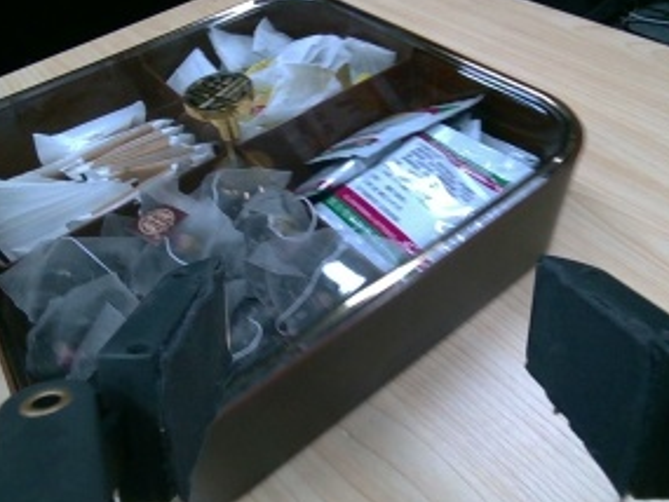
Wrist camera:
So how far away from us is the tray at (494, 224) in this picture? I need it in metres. I'd say 0.197 metres.
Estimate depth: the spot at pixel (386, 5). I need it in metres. Its depth is about 0.471 metres.
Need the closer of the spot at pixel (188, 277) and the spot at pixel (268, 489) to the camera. Should be the spot at pixel (188, 277).
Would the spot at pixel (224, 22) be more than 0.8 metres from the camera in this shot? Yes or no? no
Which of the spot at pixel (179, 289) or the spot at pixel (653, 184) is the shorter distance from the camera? Looks like the spot at pixel (179, 289).
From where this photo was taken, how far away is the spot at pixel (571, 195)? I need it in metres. I'd estimate 0.287 metres.
